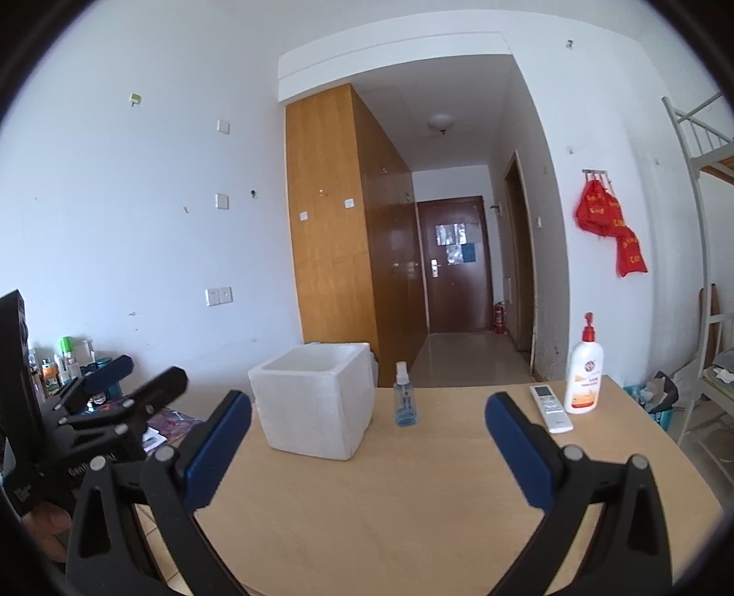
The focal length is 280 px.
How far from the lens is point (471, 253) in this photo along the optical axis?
389.0 cm

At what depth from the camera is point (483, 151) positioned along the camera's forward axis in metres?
3.07

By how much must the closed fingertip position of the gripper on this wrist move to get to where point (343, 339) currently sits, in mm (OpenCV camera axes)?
(-175, 157, 1855)

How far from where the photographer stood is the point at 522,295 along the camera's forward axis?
9.010 ft

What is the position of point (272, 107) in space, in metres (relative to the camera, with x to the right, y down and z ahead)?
(-0.741, -1.596, 1.666)

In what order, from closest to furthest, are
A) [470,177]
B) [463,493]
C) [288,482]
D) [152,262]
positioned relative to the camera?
[463,493], [288,482], [152,262], [470,177]

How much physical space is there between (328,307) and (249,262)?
65.4 cm

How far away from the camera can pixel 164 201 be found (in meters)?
0.97

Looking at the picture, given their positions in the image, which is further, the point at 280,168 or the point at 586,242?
the point at 280,168

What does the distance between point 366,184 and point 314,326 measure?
43.15 inches

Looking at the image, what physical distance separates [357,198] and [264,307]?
37.00 inches

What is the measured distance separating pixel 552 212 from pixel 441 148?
213.9cm

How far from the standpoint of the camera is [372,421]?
0.56 metres

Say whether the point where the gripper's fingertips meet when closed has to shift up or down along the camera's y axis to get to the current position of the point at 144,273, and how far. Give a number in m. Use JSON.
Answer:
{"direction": "up", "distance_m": 0.197}

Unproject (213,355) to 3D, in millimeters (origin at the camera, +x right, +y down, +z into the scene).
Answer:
(-783, 219, 1259)

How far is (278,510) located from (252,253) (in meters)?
1.53

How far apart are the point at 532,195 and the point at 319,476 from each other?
91.07 inches

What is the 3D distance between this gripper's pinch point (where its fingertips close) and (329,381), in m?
0.28

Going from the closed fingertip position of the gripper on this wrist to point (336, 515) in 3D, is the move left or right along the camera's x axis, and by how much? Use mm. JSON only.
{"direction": "left", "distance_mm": 43}

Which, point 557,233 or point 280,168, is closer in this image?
point 557,233

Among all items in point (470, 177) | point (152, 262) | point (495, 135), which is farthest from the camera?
point (470, 177)

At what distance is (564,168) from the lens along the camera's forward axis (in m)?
1.22

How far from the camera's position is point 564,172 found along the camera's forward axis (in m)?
1.22

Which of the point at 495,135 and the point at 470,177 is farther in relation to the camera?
the point at 470,177

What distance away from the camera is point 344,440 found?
1.362 feet

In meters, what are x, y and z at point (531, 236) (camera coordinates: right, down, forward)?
(1.383, -0.640, 2.027)

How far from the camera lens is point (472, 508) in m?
0.28
